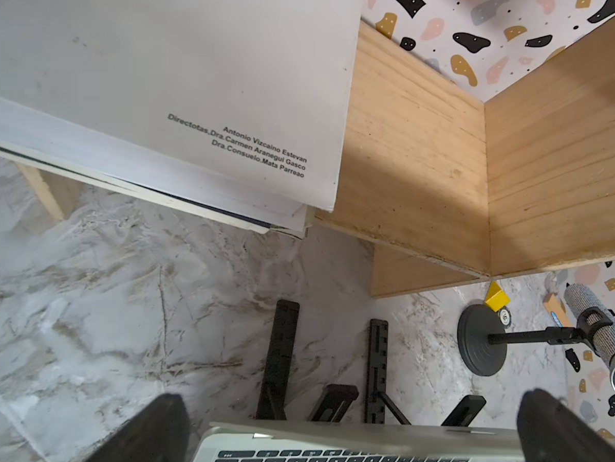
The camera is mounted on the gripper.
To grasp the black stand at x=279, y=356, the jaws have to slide left.
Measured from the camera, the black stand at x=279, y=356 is 0.41 meters away.
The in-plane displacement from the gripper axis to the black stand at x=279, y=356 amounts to 0.09 meters to the left and 0.24 meters down.
